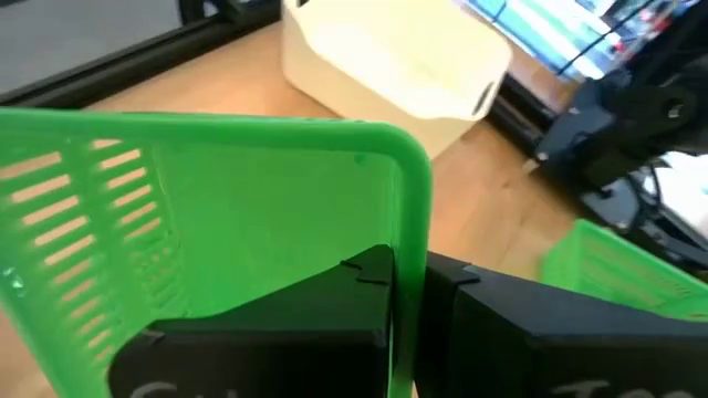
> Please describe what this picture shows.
A gripper holds the rim of a green plastic basket above a light brown surface, with a cream-coloured basket behind it and another green container to the right.
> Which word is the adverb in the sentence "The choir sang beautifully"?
The adverb in that sentence is "beautifully".
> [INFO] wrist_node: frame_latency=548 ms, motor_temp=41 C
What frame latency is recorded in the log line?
The recorded frame latency is 548 ms.
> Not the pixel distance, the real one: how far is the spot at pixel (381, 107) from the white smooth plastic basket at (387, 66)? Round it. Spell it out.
Fourteen centimetres.
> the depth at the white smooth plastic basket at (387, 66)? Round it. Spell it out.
Forty-five centimetres.
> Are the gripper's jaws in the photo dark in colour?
Yes, the gripper's jaws are dark in colour.
